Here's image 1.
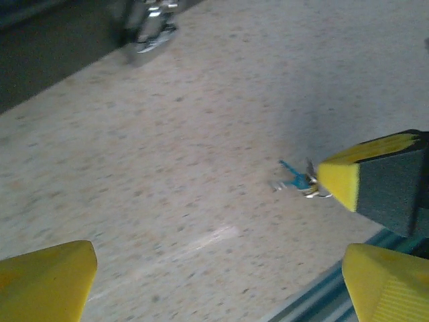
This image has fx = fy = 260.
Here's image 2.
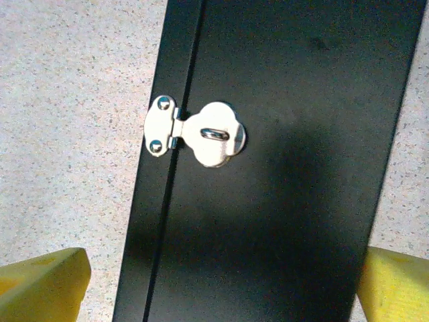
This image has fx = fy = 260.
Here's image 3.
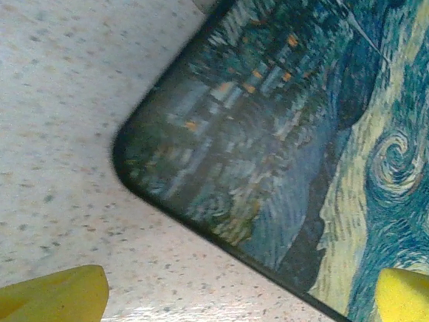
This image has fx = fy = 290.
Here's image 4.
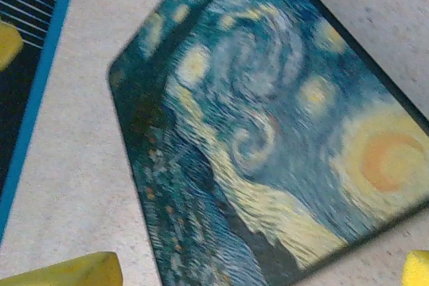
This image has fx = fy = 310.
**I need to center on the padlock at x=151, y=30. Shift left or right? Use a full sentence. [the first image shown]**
With respect to the fingers, the padlock at x=151, y=30 is located on the left.

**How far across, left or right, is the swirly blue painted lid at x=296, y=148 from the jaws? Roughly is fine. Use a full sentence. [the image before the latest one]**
The lateral shift required before the jaws line up with the swirly blue painted lid at x=296, y=148 is 2 cm right.

